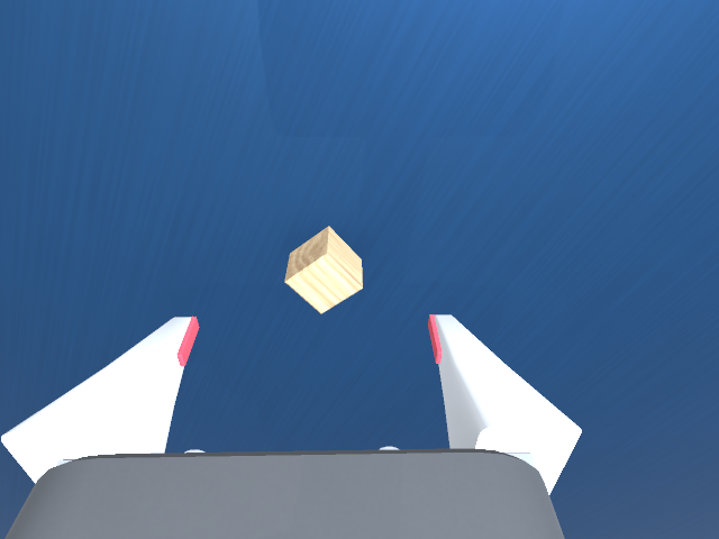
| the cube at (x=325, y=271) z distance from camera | 0.138 m. |
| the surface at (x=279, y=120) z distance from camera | 0.128 m. |
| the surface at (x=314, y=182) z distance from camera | 0.140 m. |
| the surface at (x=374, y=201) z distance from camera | 0.144 m. |
